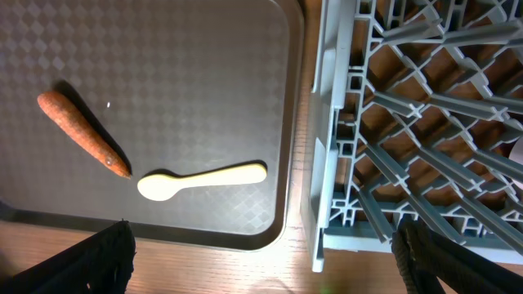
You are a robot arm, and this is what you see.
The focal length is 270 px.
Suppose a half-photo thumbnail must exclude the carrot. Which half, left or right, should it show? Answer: right
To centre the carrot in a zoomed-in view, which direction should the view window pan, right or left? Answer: left
